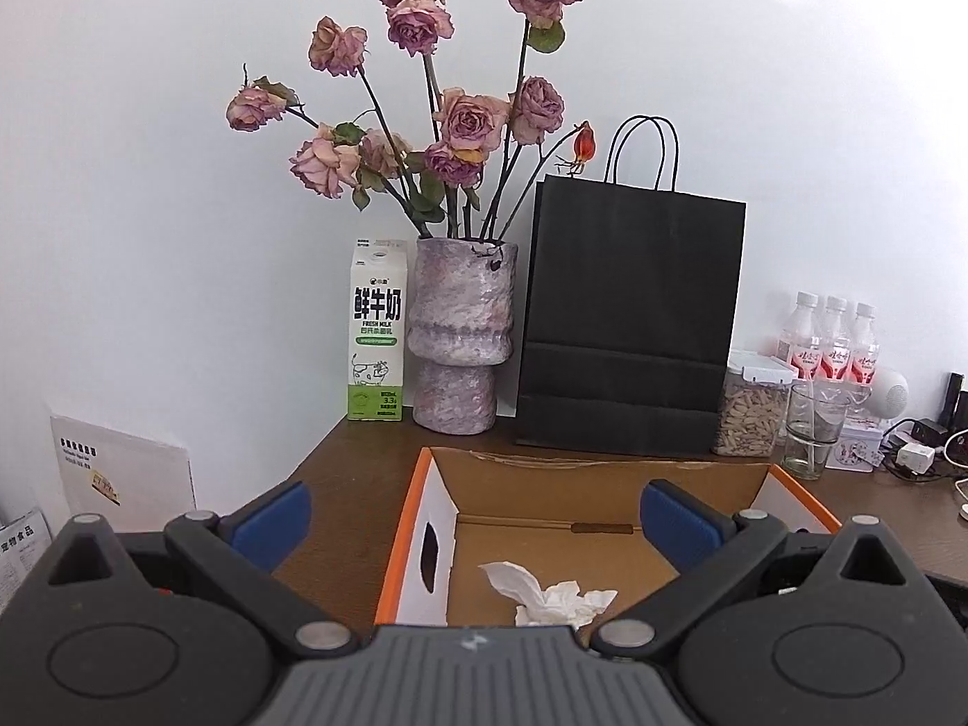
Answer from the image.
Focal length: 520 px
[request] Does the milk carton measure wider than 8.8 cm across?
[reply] Nope
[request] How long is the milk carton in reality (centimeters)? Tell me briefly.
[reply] About 22.8 cm.
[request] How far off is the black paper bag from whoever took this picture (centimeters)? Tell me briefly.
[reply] Approximately 58.6 cm.
